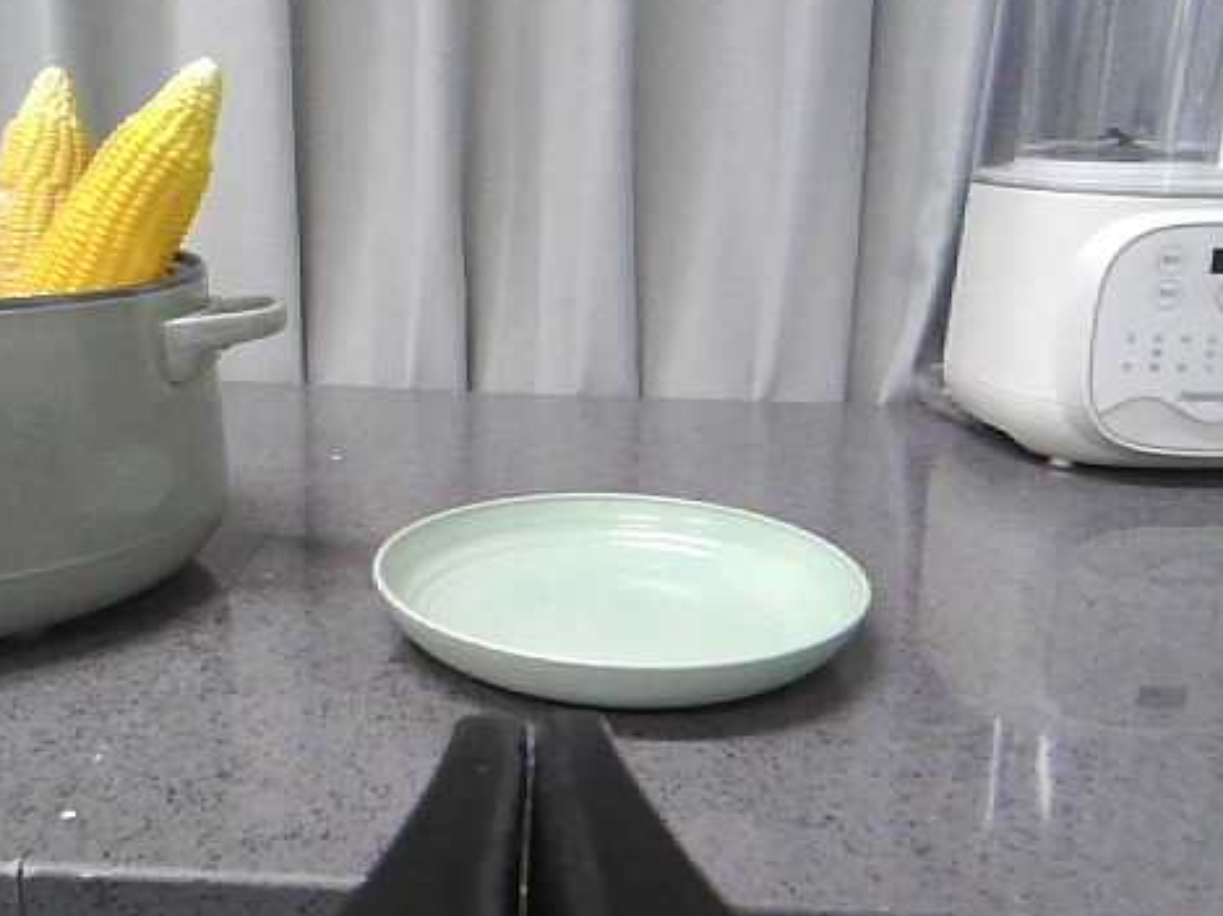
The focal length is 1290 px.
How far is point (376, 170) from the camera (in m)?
0.935
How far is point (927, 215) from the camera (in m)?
0.917
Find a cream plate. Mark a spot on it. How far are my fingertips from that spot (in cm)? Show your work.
Where the fingertips would meet: at (536, 808), depth ≈ 12.0 cm
Cream plate: at (590, 598), depth ≈ 54.1 cm
Ahead = object depth − fingertip depth = 54.1 − 12.0 = 42.1 cm
Right of the fingertips ≈ 2.3 cm
Down from the fingertips ≈ 1.7 cm
Straight-line distance = √(ahead² + right² + down²) = √(42.1² + 2.3² + 1.7²) = 42.2 cm
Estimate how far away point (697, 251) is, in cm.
94.6
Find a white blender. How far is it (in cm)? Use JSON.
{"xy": [1156, 267], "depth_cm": 71.4}
